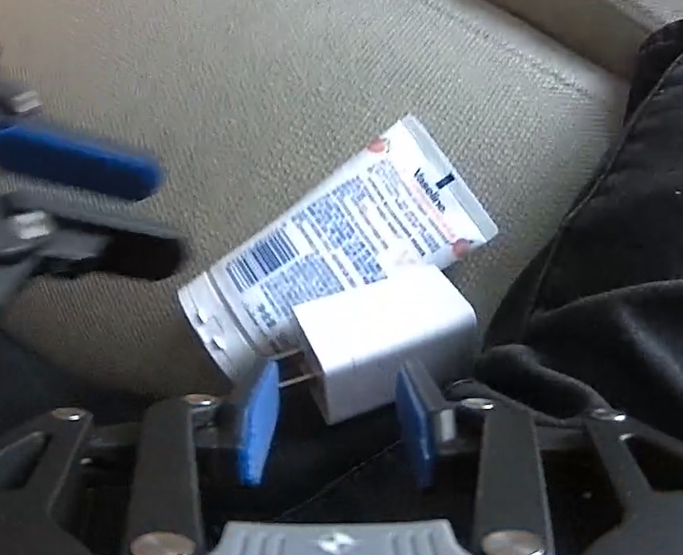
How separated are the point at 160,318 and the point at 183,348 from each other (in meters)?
0.014

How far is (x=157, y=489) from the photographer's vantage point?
69 mm

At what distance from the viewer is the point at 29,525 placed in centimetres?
5.7

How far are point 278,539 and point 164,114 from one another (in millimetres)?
209

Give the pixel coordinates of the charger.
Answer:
(381, 335)

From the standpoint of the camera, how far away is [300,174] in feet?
0.717

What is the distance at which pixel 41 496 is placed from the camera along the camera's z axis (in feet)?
0.208

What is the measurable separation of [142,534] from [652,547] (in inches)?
2.22

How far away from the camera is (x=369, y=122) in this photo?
0.706ft

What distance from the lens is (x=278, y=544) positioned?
59mm

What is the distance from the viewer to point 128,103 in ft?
0.773

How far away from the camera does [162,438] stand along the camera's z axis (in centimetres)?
8.3

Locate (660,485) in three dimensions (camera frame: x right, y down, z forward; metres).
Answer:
(0.045, 0.030, 0.071)

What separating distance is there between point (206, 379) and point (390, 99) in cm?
12.4

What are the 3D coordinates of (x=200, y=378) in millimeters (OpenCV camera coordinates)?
(-50, 36, 204)
